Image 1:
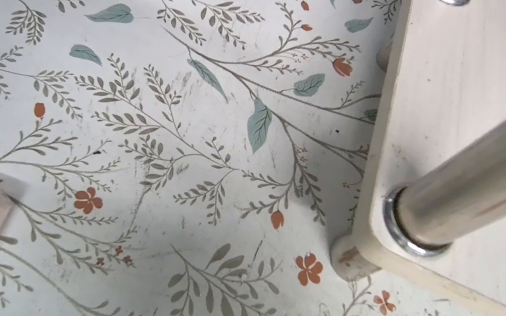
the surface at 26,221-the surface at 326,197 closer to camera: surface at 26,221
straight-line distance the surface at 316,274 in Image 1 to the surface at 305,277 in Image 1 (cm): 0.8
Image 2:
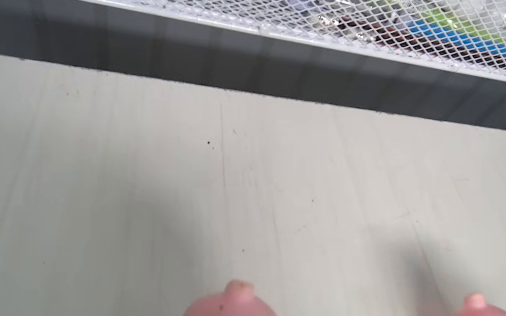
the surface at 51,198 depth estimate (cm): 12.5
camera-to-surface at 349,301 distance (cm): 14.0
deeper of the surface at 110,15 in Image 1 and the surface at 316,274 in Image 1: surface at 110,15 in Image 1
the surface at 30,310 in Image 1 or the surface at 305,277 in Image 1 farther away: surface at 305,277 in Image 1
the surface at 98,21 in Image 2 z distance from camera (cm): 33.8
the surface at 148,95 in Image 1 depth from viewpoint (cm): 22.9
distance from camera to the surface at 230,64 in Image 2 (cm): 40.3
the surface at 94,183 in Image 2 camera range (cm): 13.4
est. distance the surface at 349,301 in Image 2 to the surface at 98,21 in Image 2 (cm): 32.4
